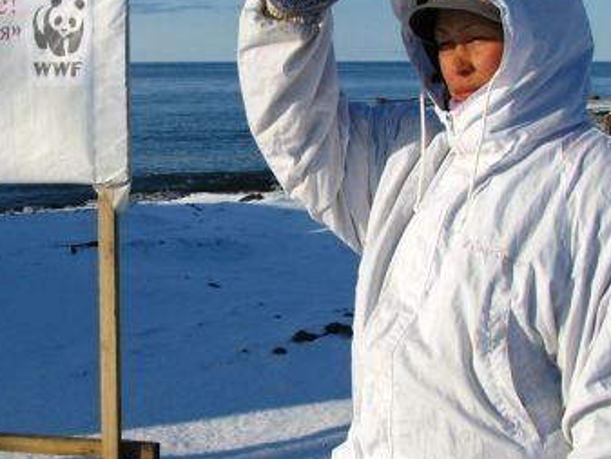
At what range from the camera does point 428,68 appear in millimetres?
2475

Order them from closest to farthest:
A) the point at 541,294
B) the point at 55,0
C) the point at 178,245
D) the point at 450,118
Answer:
the point at 541,294 → the point at 450,118 → the point at 55,0 → the point at 178,245

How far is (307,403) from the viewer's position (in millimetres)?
5870

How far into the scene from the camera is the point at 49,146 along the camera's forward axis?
413cm

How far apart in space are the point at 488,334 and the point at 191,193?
23.9 m

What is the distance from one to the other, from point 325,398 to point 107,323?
214 cm

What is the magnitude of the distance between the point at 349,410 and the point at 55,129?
2.62 metres

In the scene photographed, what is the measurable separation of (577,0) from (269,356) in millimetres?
4956

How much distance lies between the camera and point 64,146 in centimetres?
413

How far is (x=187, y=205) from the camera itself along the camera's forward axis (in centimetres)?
1540

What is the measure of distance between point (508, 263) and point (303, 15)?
824mm

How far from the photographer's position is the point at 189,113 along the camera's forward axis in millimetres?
58183

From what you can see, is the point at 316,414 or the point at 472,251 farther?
the point at 316,414

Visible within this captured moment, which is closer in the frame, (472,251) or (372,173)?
(472,251)

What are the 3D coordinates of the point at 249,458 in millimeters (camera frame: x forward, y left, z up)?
(5070, 301, -1216)

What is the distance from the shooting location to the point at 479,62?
2.16 metres

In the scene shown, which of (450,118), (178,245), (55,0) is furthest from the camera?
(178,245)

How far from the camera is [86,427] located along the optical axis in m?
5.57

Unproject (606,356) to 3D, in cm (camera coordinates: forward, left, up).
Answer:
(180, -56, -24)

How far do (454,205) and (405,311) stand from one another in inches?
9.8

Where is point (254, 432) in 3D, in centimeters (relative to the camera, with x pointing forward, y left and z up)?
(542, 29, -116)

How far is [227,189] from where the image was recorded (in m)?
26.1

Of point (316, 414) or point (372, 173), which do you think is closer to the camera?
point (372, 173)
